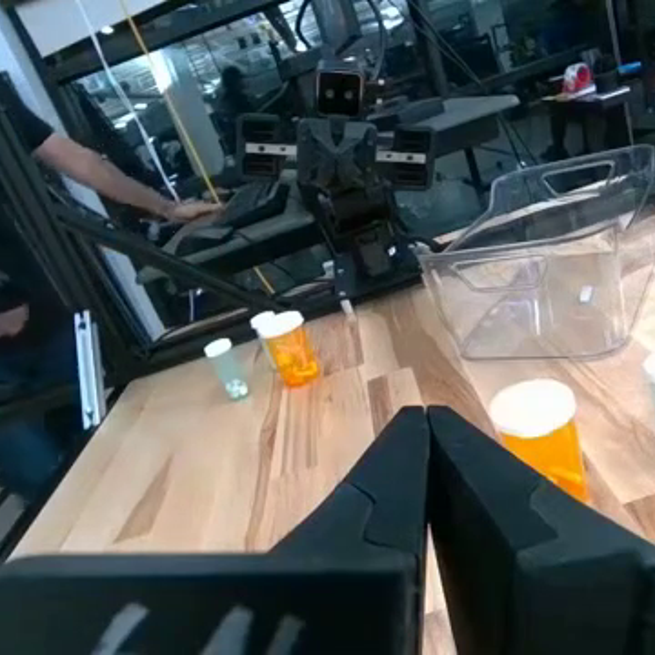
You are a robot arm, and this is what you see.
### Is the white cap located at (532, 408) located on the left relative to the gripper in this image? Reply YES or NO.
NO

### What is the depth gap between the gripper fingertips and the white cap located at (532, 408), along the approach direction only? Answer in a sentence.
Along the tool axis, the white cap located at (532, 408) sits beyond the tool tip by 186 mm.

